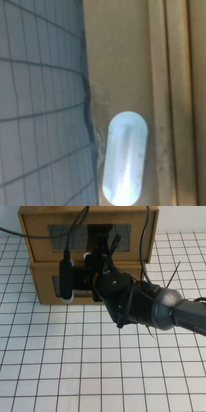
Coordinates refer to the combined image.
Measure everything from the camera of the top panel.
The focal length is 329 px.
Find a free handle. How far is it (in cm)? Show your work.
Pixel: (126, 158)
Edges: (105, 157), (144, 161)
Apparent size = √((144 - 105)² + (161 - 157)²) = 39 px
True size ≈ 1.6 cm
Depth = focal length · true size / apparent size = 329 · 1.6 / 39 = 13.5 cm
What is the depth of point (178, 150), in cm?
12.8
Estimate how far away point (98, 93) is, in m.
0.137
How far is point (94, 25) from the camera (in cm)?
13.4
